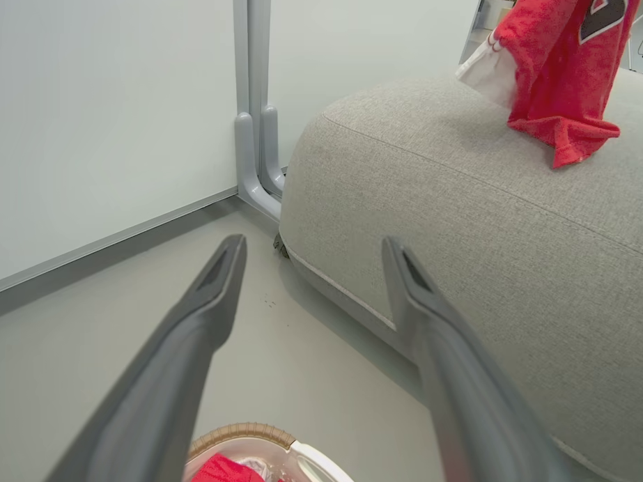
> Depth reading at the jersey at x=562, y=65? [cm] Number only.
31.8
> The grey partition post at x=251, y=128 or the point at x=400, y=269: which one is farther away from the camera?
grey partition post at x=251, y=128
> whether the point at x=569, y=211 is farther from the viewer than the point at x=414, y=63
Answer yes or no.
no
